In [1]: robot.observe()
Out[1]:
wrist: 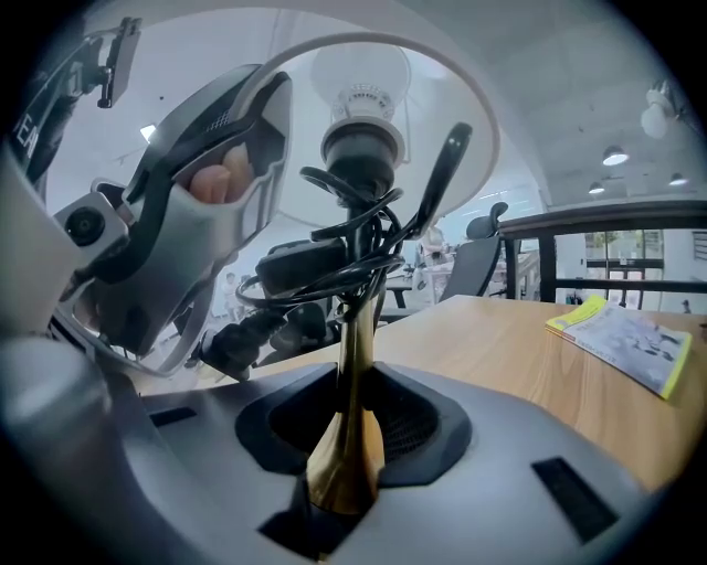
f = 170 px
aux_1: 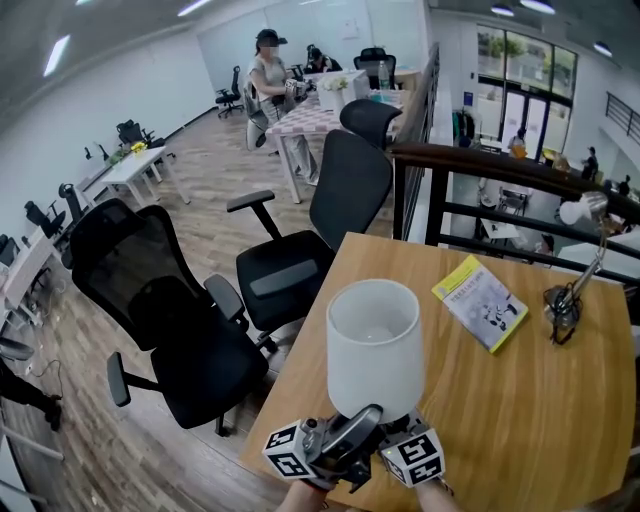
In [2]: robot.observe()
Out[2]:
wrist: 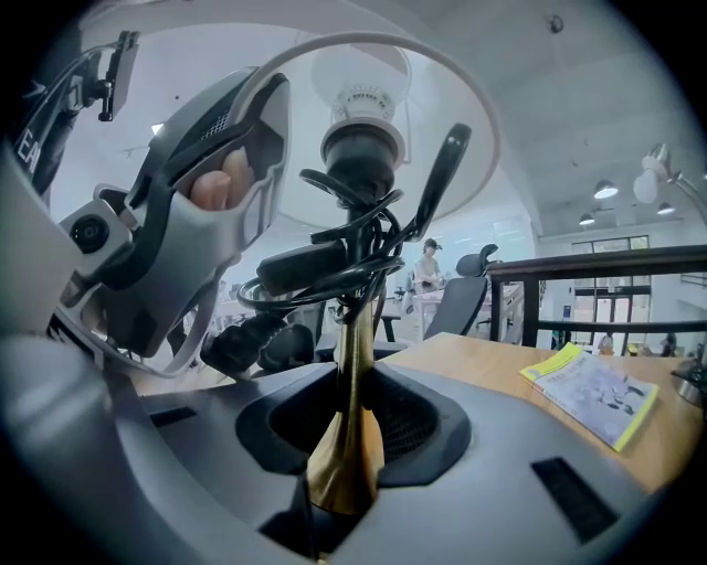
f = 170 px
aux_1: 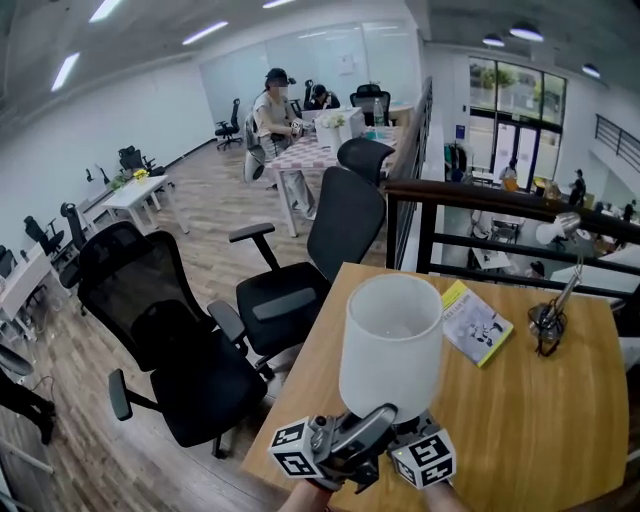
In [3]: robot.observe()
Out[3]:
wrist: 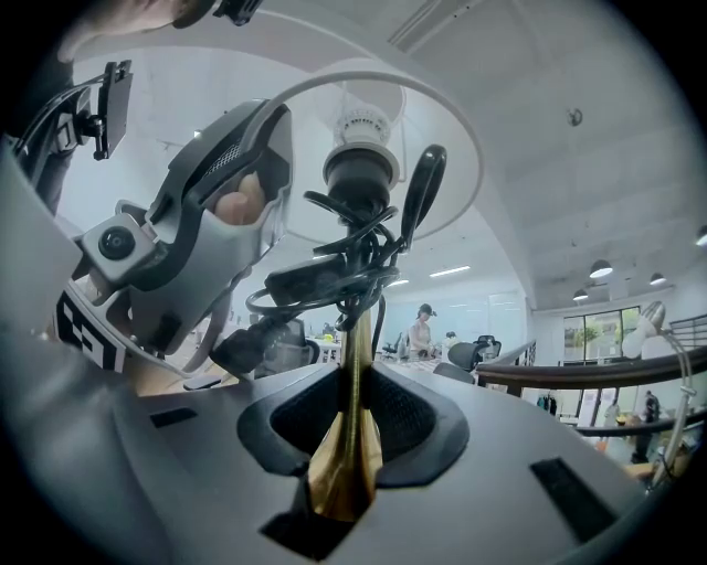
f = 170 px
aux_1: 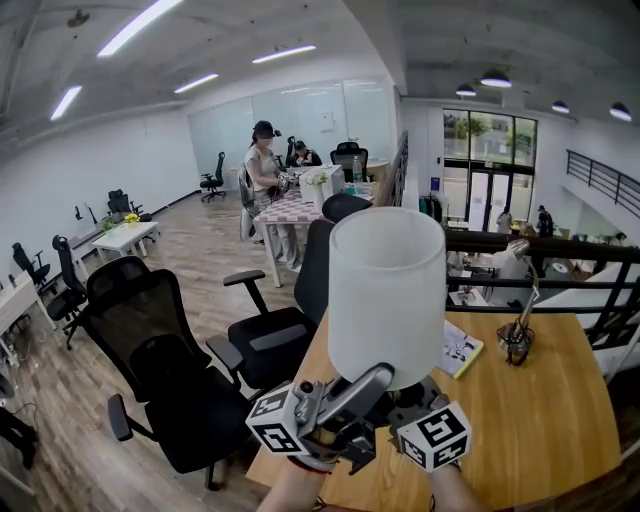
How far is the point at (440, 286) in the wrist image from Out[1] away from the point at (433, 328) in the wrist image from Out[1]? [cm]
169.5
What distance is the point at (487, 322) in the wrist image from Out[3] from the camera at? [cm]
384.0
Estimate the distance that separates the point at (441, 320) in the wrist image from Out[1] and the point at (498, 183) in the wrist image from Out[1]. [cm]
531.8
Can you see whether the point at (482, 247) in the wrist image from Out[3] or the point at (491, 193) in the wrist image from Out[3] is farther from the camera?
point at (482, 247) in the wrist image from Out[3]
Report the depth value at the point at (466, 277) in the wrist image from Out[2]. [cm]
81.1
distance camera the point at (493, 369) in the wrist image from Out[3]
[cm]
53.3
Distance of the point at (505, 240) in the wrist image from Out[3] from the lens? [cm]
147.4
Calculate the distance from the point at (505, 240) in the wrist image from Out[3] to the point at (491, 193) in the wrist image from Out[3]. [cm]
82.2
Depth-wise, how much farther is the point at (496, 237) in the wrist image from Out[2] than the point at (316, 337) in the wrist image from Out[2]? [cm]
266.7
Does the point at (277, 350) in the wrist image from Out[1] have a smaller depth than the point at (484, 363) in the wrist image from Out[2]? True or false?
false
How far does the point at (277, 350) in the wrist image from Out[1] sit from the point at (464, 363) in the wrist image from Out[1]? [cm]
116.5
